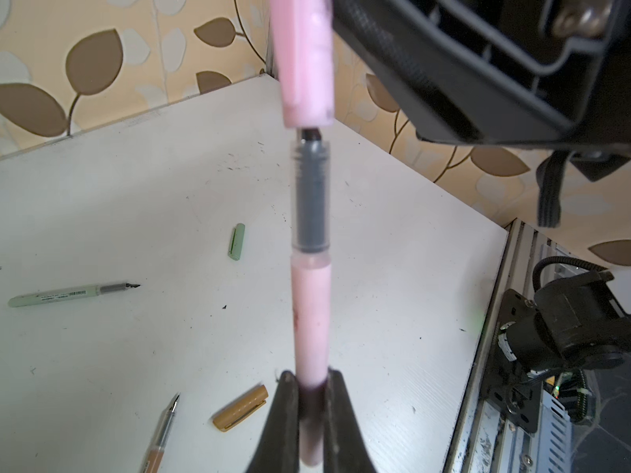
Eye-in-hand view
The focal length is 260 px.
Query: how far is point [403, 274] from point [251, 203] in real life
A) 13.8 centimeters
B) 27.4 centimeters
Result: B
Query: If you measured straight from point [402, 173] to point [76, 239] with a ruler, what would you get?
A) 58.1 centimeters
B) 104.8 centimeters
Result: A
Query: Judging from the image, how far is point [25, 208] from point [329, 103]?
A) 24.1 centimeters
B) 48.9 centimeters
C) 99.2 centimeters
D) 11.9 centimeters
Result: B
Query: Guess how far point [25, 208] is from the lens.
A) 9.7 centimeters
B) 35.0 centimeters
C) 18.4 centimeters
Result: B
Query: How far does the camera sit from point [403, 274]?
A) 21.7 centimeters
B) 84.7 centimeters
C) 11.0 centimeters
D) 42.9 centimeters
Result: D
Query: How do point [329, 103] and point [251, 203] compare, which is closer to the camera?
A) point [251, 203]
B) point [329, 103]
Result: B
